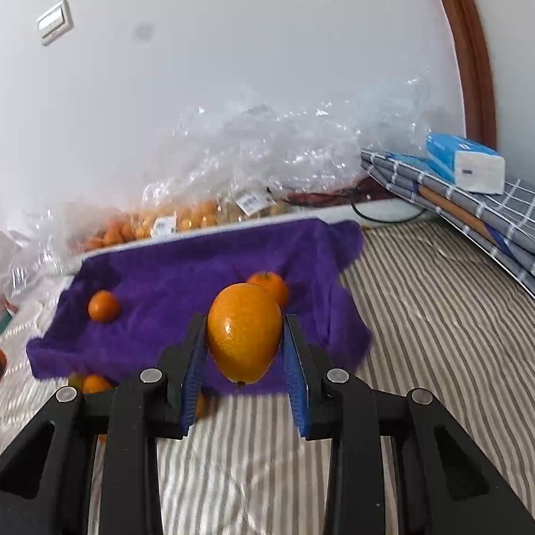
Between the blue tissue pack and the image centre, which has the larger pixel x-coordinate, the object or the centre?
The object
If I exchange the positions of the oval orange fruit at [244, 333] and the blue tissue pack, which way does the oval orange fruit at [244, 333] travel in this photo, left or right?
Right
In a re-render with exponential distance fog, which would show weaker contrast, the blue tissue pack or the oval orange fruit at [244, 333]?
The blue tissue pack
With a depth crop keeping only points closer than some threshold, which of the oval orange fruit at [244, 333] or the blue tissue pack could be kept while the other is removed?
The oval orange fruit
